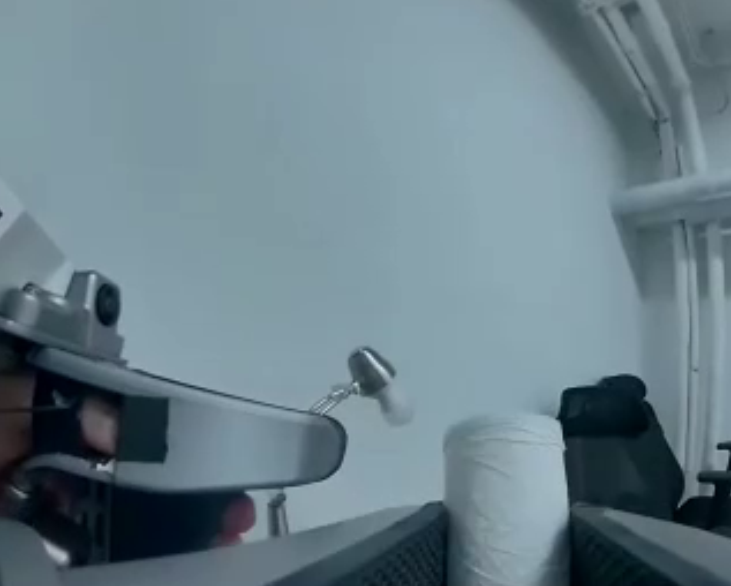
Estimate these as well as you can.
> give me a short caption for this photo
a wrist camera view of a wrinkly white cylinder between two gripper fingers, in a room with a plain wall.
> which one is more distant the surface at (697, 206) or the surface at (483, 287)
The surface at (697, 206).
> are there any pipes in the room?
yes, there are pipes running along the wall and ceiling on the right.
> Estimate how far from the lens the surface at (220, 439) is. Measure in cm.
Around 11.1 cm.
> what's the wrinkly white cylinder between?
it's between the two dark, textured gripper fingers at the bottom.
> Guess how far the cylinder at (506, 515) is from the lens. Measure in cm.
Around 8.3 cm.
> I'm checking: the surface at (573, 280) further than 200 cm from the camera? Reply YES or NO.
NO.
